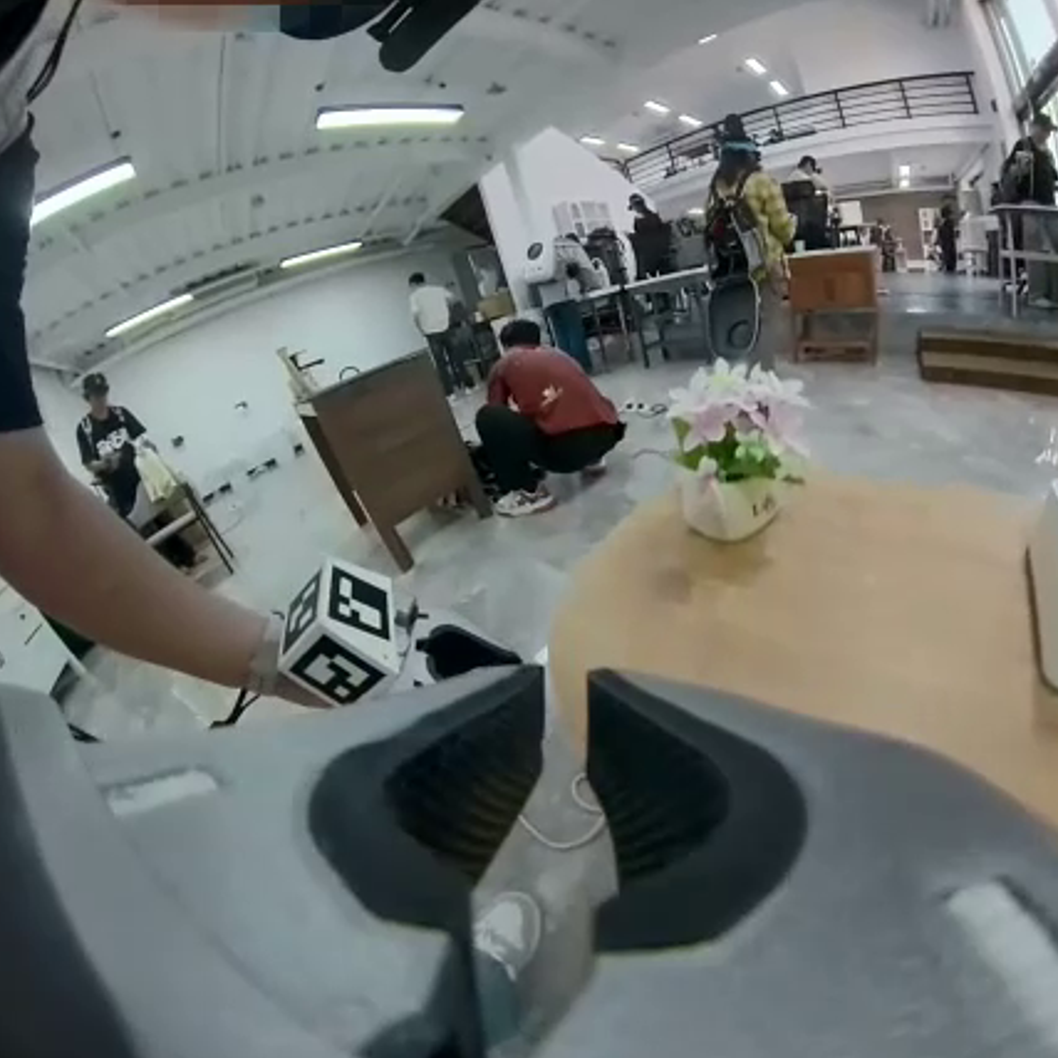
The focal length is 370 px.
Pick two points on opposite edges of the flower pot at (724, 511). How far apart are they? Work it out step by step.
True size ~ 11.8 cm
Edges: (682, 504), (776, 512)
Size in the image = sqrt((776 - 682)**2 + (512 - 504)**2) = 94 px
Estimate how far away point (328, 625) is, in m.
0.211
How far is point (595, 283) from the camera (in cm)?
343.0
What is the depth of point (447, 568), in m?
1.427
